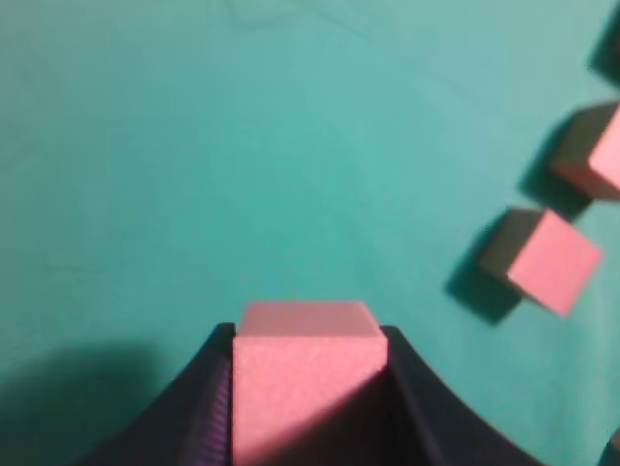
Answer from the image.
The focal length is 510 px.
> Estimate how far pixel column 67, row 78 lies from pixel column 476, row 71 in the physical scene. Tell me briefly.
Best guess: 173mm.
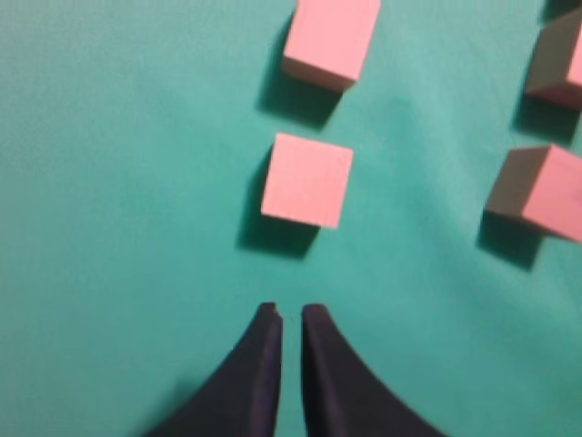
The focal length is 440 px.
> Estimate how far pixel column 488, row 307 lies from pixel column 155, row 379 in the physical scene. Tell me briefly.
Best guess: 156mm.
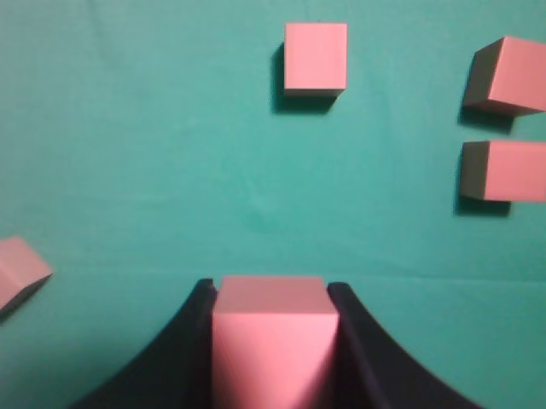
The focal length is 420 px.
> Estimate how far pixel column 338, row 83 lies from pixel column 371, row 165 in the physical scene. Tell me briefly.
Best guess: 56mm.
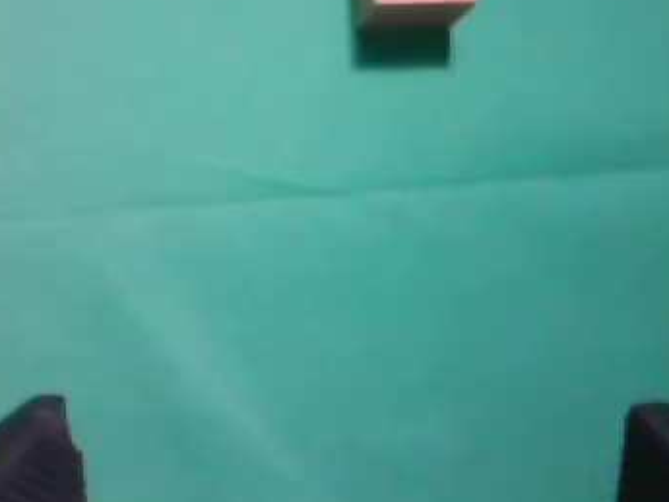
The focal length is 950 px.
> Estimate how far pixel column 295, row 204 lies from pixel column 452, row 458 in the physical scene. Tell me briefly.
Best guess: 85mm.
